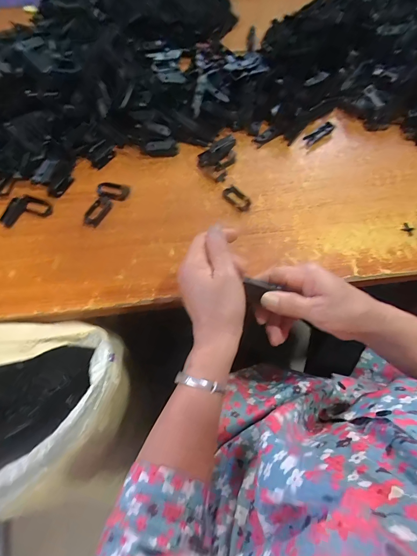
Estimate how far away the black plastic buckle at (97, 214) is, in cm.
47.3
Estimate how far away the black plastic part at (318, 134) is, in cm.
54.8
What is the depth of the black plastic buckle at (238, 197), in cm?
48.7
